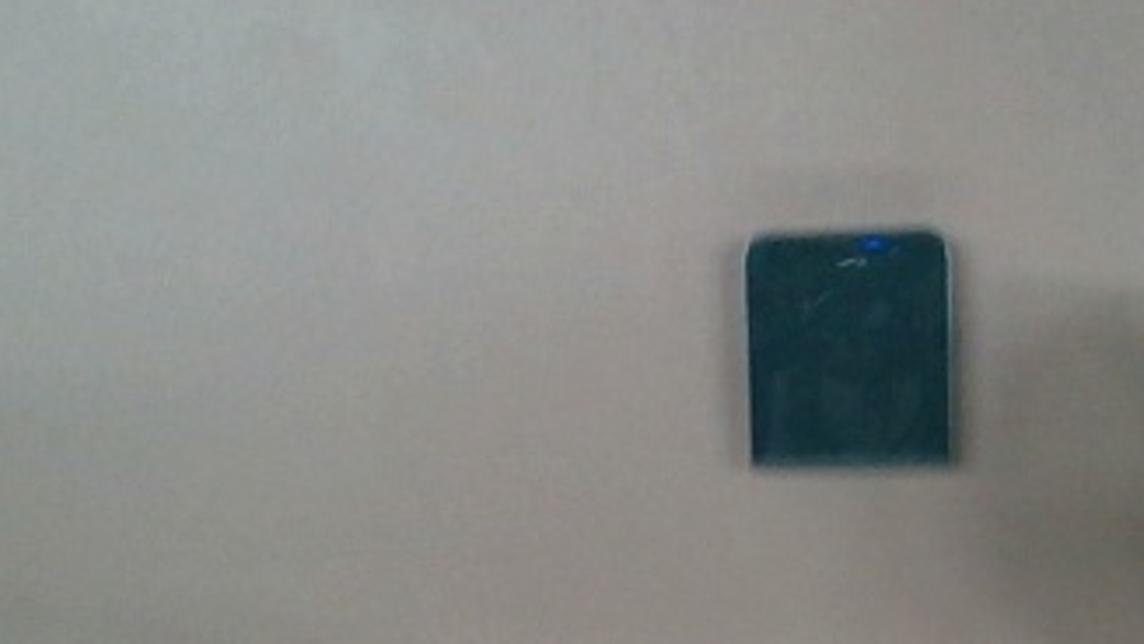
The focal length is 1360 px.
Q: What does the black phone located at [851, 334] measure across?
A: Close to 7.3 centimeters.
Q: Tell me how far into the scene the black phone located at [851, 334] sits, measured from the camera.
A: Roughly 48.7 centimeters from the viewpoint.
